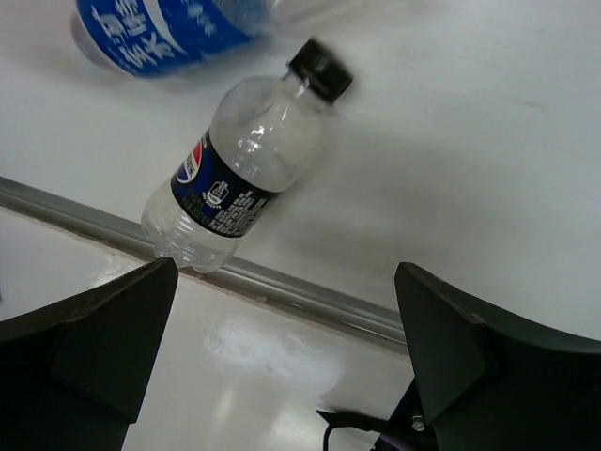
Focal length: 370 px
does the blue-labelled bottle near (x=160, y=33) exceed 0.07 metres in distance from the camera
Yes.
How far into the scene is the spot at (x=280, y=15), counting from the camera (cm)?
20.0 centimetres.
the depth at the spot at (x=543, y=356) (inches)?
2.3 inches.
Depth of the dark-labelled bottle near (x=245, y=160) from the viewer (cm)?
19.1 centimetres.
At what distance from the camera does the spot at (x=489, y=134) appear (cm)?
19.9 centimetres.
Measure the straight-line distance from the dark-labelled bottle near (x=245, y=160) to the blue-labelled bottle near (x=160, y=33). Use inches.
2.7 inches.
